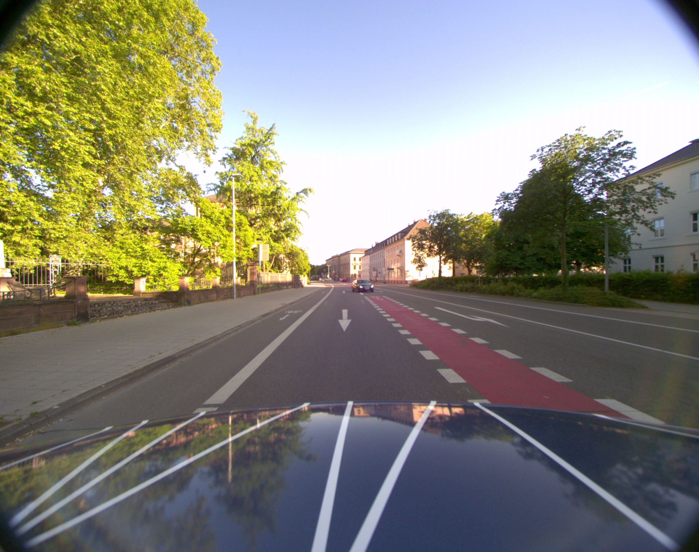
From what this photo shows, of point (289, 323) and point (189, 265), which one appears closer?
point (289, 323)

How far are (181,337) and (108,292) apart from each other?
14.0m

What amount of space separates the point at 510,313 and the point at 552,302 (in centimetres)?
661

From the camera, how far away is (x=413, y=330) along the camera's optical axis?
298 inches

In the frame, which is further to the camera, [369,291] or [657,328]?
[369,291]

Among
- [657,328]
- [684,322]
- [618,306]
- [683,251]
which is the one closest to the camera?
[657,328]

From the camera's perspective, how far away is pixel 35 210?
14832 mm

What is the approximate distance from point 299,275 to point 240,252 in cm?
1987

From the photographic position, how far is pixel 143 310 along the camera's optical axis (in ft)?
33.6

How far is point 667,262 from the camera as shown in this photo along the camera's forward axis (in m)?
26.3

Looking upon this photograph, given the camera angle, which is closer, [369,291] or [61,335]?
[61,335]

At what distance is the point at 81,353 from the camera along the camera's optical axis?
5.27 m

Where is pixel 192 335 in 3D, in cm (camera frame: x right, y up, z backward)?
(-446, -162, -693)

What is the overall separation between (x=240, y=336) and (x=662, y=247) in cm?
4212

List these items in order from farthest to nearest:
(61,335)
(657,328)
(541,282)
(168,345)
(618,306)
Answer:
(541,282)
(618,306)
(657,328)
(61,335)
(168,345)

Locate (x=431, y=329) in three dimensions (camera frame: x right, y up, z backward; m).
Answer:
(2.47, -1.57, -7.53)

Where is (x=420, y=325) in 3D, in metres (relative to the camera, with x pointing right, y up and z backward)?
(2.35, -1.57, -8.25)

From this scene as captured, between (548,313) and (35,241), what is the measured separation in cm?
3070

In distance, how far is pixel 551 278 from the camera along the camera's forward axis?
21.9 meters

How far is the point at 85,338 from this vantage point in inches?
253

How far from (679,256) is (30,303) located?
47439 millimetres

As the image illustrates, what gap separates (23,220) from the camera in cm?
1467

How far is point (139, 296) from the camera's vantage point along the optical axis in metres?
12.2
